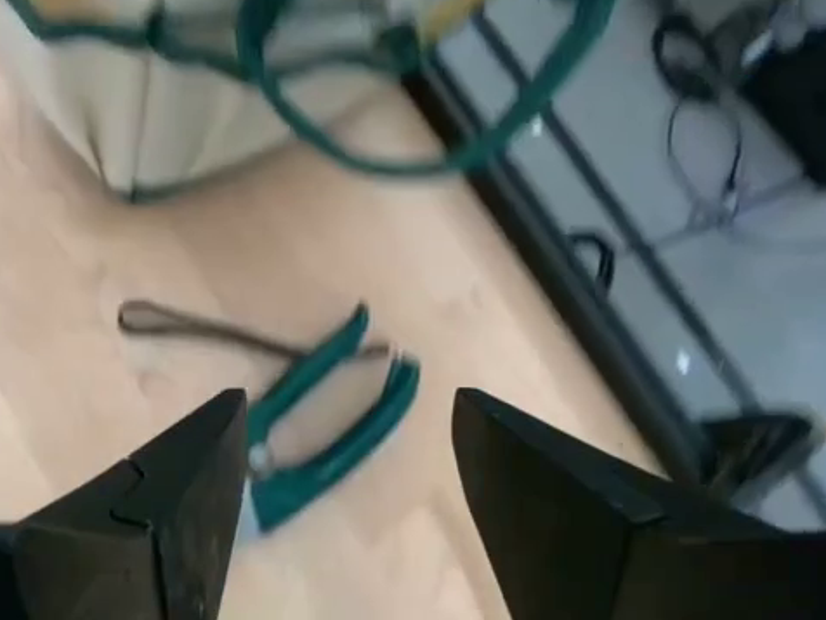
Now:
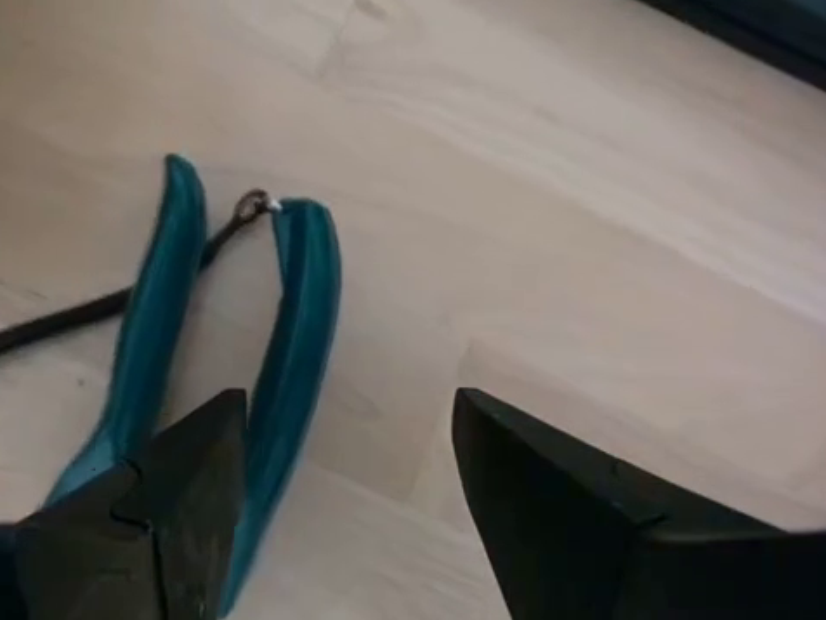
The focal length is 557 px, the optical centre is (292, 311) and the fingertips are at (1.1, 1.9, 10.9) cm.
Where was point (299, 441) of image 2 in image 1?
[334, 479]
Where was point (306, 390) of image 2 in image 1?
[359, 452]
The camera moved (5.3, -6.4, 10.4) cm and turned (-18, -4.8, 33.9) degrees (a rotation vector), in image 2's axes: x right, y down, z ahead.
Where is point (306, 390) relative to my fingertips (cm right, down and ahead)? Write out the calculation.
In image 1: (359, 452)
Lens distortion: small
Corrected for the turn = (359, 452) rotated by (18, 4.8, -33.9) degrees = (420, 210)
Parallax in y = 210 - 390 = -180 px
Pixels from centre = 210 - 311 = -101 px
Depth = (focal length * move down - pixels from centre * move ahead) / parallax = (557 * (-6.4) - (-101) * 10.4) / (-180) = (-3564.8 - (-1050.4)) / (-180) = -2514.4 / (-180) = 14.0 cm
Right of the camera = (x - centre x) * depth / focal length = (306 - 292) * 14.0 / 557 = 0.4 cm
Down from the camera = (y - centre y) * depth / focal length = (390 - 311) * 14.0 / 557 = 2.0 cm
Offset = (right, down, depth) - fingertips = (0.4, 2.0, 14.0) - (1.1, 1.9, 10.9) = (-0.7, 0.1, 3.1) cm
Between the fingers? no
